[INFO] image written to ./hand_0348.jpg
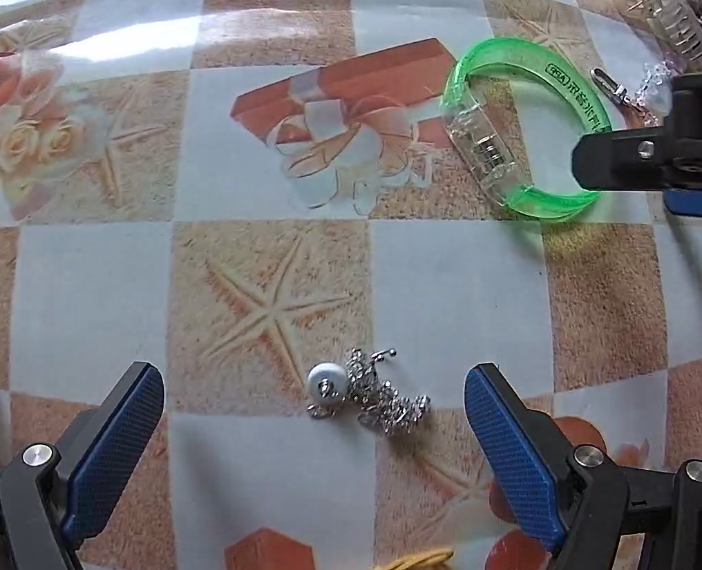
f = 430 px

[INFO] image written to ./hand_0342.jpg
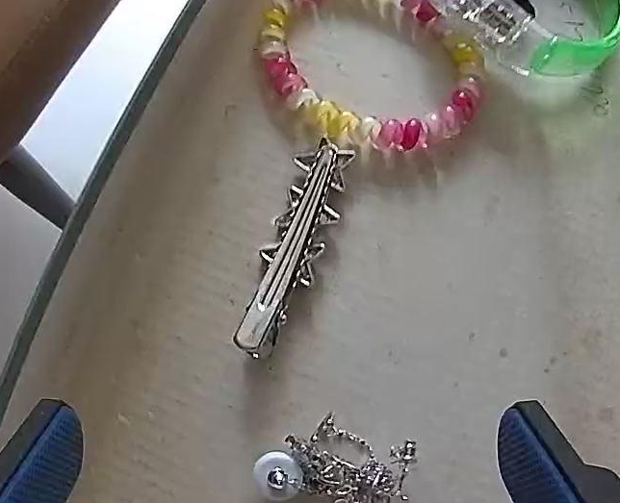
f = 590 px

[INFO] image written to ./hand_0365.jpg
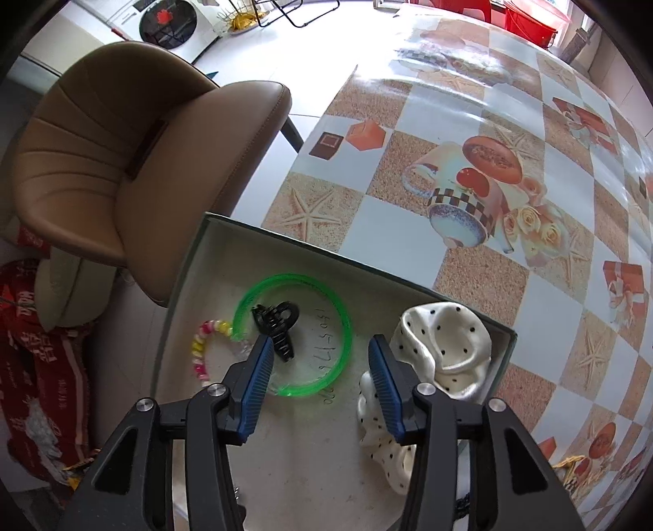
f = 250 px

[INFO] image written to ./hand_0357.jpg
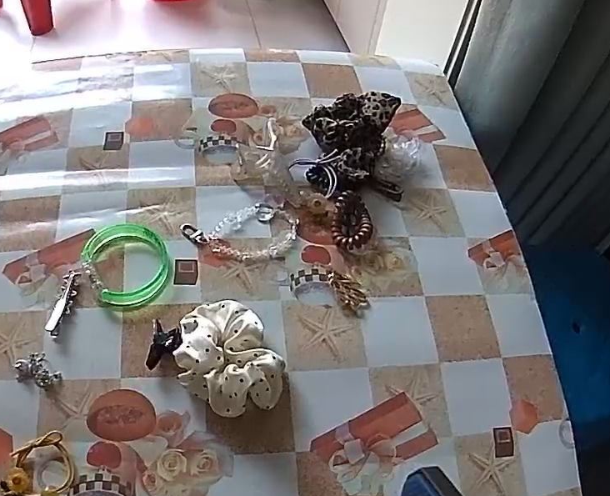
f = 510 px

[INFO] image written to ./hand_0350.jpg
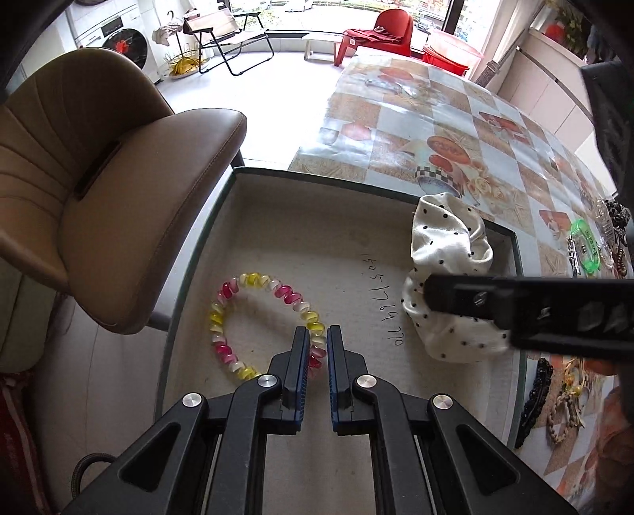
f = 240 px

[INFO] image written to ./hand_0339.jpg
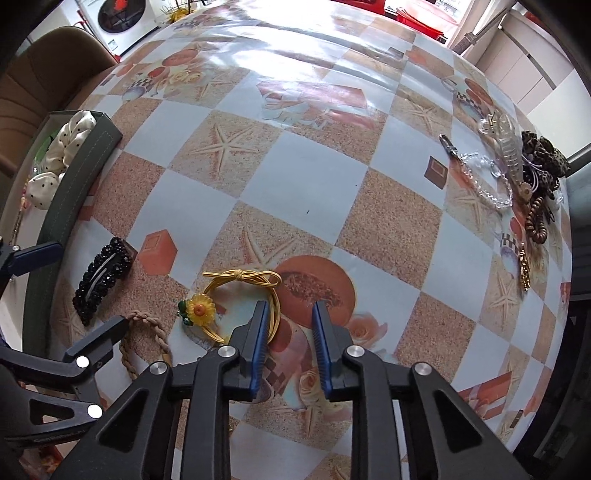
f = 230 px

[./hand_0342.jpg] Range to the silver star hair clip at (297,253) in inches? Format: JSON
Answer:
{"value_in": 6.2}
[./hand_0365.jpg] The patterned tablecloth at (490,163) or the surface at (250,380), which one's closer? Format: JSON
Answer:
{"value": "surface at (250,380)"}
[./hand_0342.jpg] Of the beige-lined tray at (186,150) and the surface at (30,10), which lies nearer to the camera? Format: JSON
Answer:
{"value": "beige-lined tray at (186,150)"}
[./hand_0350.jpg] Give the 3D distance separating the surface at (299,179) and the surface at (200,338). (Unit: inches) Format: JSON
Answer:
{"value_in": 4.6}
